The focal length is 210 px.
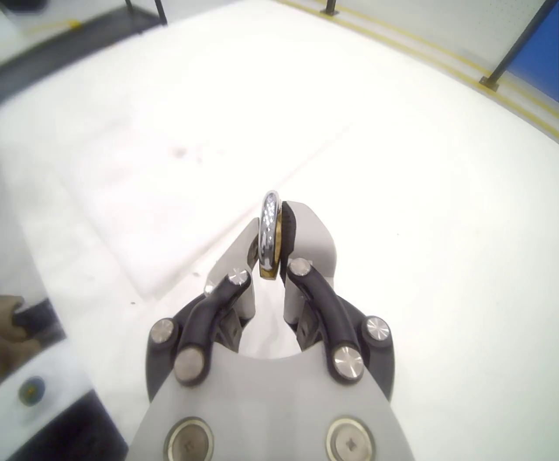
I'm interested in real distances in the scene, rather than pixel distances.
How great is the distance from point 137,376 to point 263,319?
0.100 meters

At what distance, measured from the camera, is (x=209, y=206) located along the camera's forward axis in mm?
213

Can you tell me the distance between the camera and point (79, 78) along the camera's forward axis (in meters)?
0.313

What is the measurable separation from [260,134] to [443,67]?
6.521 feet

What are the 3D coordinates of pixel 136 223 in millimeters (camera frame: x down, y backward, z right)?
(2, -201, -137)

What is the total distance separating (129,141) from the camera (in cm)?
25.0

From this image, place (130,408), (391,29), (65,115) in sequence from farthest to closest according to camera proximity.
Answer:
(391,29), (65,115), (130,408)

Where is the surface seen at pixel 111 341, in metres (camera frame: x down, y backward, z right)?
(0.093, -0.155, -0.129)

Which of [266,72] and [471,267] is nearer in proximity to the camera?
[471,267]

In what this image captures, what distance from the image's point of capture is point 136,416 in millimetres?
135

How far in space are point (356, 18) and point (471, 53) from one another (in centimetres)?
97.7

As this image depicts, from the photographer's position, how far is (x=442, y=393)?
14.5 cm

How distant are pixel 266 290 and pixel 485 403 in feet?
0.629

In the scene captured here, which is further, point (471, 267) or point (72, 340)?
point (471, 267)

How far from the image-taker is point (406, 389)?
14.7cm

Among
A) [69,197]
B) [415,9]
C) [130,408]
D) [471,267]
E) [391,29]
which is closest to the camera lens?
[130,408]

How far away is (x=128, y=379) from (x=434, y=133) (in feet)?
1.344

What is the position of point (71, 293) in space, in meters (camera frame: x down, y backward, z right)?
(0.062, -0.170, -0.177)

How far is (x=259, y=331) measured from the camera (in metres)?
0.163

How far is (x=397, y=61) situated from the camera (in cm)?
34.1

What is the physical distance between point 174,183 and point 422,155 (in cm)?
29.1

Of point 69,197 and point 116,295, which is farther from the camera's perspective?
point 69,197

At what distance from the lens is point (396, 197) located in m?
0.222
